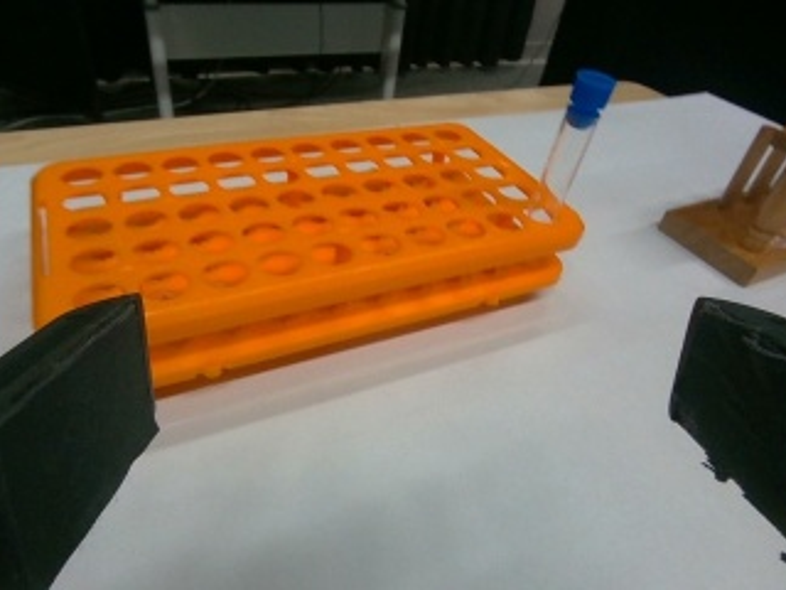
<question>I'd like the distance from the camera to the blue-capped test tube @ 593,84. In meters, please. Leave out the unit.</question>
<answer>0.215</answer>
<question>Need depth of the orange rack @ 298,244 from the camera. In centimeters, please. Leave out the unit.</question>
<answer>22.6</answer>
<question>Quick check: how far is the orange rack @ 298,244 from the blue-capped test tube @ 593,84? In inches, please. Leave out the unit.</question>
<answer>5.4</answer>
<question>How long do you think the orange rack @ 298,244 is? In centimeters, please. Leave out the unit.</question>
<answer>24.0</answer>
